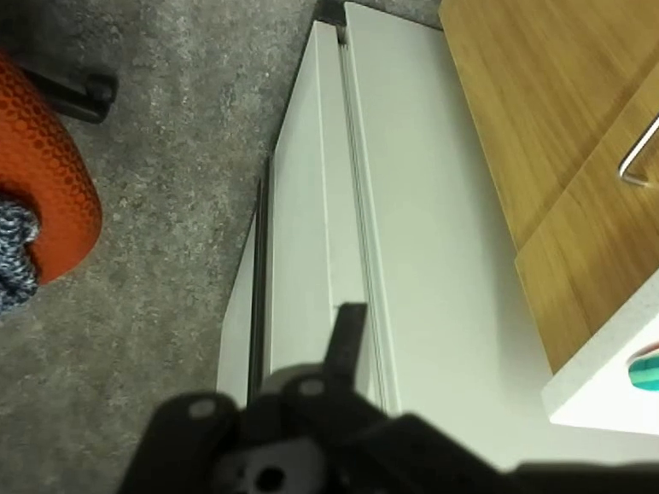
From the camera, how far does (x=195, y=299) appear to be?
1657 millimetres

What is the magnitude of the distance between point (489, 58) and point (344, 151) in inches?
8.85

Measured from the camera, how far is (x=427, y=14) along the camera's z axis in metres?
1.161

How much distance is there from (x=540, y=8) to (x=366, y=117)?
0.268 meters

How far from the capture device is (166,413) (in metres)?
0.111

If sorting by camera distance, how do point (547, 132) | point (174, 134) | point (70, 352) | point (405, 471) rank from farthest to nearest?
point (70, 352) > point (174, 134) > point (547, 132) > point (405, 471)

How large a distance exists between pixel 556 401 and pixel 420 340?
0.137 meters

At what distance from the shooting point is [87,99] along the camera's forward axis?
118.6 centimetres

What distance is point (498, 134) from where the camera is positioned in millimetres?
726

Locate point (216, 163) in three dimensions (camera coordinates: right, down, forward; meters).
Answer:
(-0.234, -0.177, 1.364)

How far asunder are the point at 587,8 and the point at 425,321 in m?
0.347

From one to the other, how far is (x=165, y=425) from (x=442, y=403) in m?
0.459

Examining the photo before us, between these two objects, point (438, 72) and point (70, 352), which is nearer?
point (438, 72)

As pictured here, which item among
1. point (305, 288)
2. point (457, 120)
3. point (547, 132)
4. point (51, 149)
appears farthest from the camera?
point (457, 120)

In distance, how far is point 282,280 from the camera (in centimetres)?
84.6

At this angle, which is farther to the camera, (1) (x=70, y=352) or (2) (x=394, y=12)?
(1) (x=70, y=352)

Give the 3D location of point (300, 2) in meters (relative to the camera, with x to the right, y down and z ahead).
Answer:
(-0.049, -0.440, 1.139)

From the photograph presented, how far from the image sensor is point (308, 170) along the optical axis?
82.8 centimetres

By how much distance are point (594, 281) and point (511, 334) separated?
13.9 cm

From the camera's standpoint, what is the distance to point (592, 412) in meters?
0.487

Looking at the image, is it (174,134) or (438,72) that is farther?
(174,134)

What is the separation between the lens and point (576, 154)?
0.562 metres

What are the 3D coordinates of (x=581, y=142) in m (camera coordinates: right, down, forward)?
(0.234, -0.098, 0.556)
